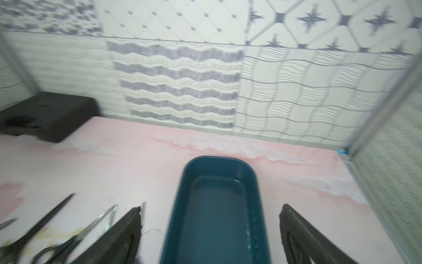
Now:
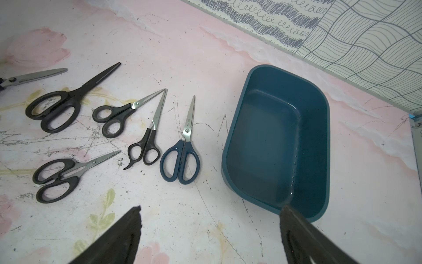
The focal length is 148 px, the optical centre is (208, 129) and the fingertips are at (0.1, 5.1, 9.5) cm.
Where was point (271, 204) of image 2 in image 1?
out of view
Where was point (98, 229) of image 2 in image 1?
out of view
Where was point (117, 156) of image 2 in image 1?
out of view
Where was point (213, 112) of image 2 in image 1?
[163, 213]
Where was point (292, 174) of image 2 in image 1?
[248, 250]
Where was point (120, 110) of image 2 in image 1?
[63, 248]
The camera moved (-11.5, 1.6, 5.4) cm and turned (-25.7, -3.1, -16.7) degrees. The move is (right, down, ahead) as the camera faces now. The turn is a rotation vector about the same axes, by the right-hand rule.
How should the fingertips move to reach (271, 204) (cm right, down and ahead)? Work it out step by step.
In image 1: out of view, so can't triangulate
Estimated depth ≈ 25.4 cm
Right of the camera ≈ 10.8 cm
Down from the camera ≈ 12.0 cm
Offset = (right, down, depth) - fingertips = (10.8, 12.0, 25.4) - (0.1, 5.1, 9.5) = (10.7, 6.9, 15.9) cm
Would closing now pinch that exact spot? no
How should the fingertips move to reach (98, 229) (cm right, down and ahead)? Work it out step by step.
In image 1: out of view, so can't triangulate
Estimated depth ≈ 21.3 cm
Right of the camera ≈ -16.0 cm
Down from the camera ≈ 13.4 cm
Offset = (right, down, depth) - fingertips = (-16.0, 13.4, 21.3) - (0.1, 5.1, 9.5) = (-16.1, 8.3, 11.8) cm
Would closing now pinch that exact spot? no
